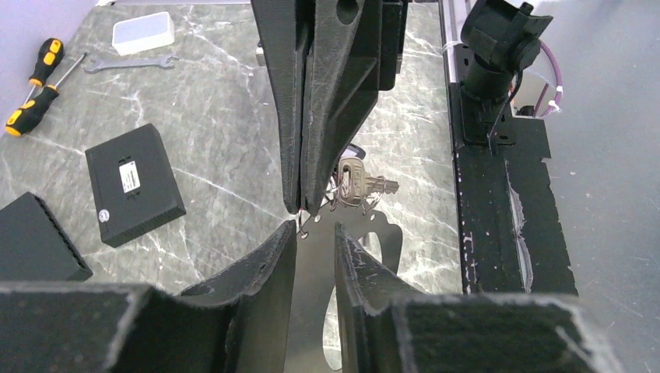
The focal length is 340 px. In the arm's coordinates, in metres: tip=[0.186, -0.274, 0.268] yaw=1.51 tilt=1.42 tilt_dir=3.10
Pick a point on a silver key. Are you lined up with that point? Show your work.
Silver key: at (356, 186)
Spot straight below the gripper: (315, 227)
Gap right in the picture ~ 0.020 m
Gap up in the picture ~ 0.023 m
Picture right, in the arm's axes = (cos(yaw), sin(yaw)) = (cos(1.51), sin(1.51)) = (0.061, 0.998)
Picture up, in the arm's axes = (-sin(yaw), cos(yaw)) = (-0.998, 0.061)
Move = gap right * picture right + gap up * picture up = 0.020 * (0.061, 0.998) + 0.023 * (-0.998, 0.061) = (-0.022, 0.021) m
Goal = tip + move = (0.186, -0.274) + (-0.022, 0.021) = (0.164, -0.253) m
Length of the move = sqrt((-0.022)**2 + 0.021**2) = 0.030 m
Lined up (within 0.02 m)? 0.030 >= 0.02, so no
